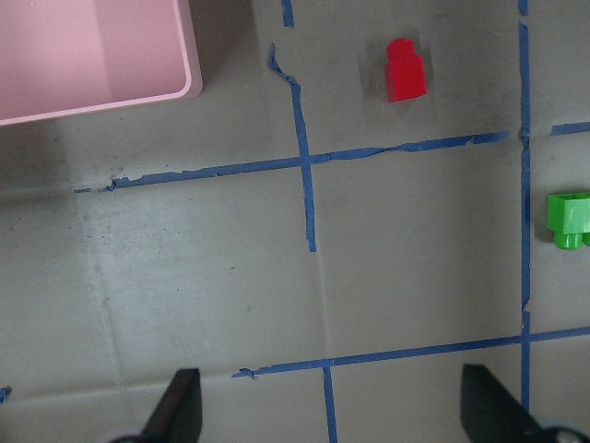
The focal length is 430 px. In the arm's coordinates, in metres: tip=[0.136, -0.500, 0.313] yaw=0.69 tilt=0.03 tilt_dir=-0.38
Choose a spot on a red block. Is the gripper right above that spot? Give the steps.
Red block: at (404, 69)
Where the gripper would land: (304, 233)
Gap right in the image ≈ 0.100 m
Gap up in the image ≈ 0.165 m
Image right, in the arm's axes = (cos(yaw), sin(yaw)) = (cos(0.69), sin(0.69)) = (0.771, 0.637)
Image up, in the arm's axes = (-sin(yaw), cos(yaw)) = (-0.637, 0.771)
Move = gap right * image right + gap up * image up = 0.100 * (0.771, 0.637) + 0.165 * (-0.637, 0.771) = (-0.028, 0.191) m
New position = tip + move = (0.136, -0.500) + (-0.028, 0.191) = (0.108, -0.309) m
Length of the move = sqrt((-0.028)^2 + 0.191^2) = 0.193 m
Lined up (within 0.02 m)? 0.193 >= 0.02, so no
